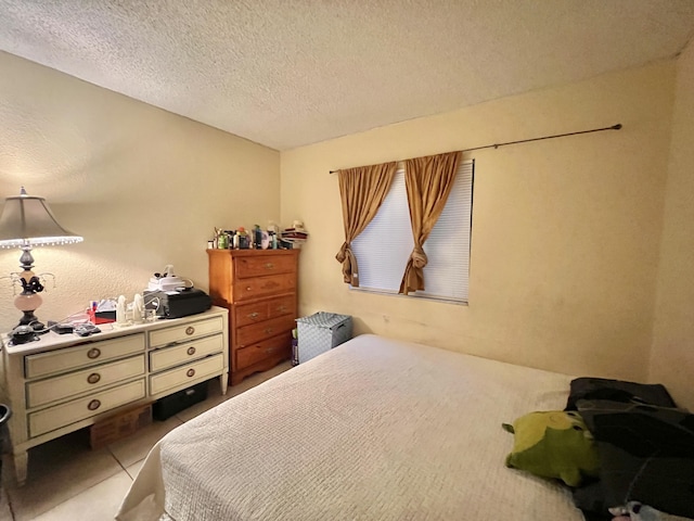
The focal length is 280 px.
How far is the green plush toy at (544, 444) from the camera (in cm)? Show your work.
Edges: (505, 459), (598, 459)
True size: about 33.8 cm
Size in pixels = 598 - 505 = 93 px
Distance from the camera = focal length * true size / size in pixels = 280 * 33.8 / 93 = 101.8 cm
